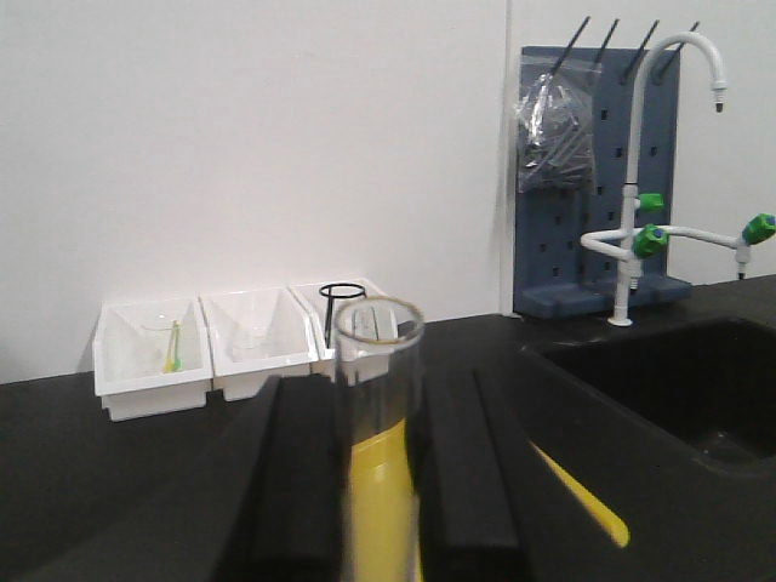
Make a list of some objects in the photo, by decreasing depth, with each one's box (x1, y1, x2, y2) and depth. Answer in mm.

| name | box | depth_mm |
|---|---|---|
| blue drying rack | [513, 48, 691, 319] | 1301 |
| black sink | [541, 319, 776, 464] | 1263 |
| white lab faucet | [581, 32, 776, 326] | 1172 |
| clear plastic bag | [515, 56, 600, 193] | 1167 |
| white plastic bin | [290, 276, 386, 380] | 1121 |
| white plastic bin | [201, 287, 318, 400] | 1101 |
| black ring stand | [319, 283, 366, 348] | 1068 |
| white plastic bin | [92, 297, 212, 421] | 1012 |
| yellow spatula | [532, 444, 630, 548] | 573 |

